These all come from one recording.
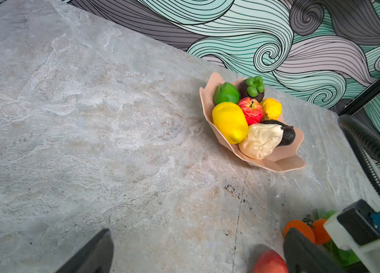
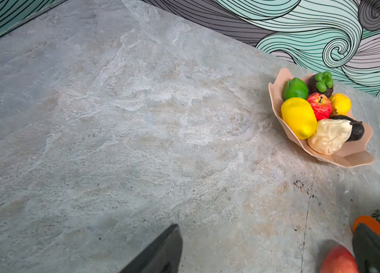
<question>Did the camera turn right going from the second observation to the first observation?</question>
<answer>Yes</answer>
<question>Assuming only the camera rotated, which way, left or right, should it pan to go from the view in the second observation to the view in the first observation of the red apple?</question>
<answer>Right</answer>
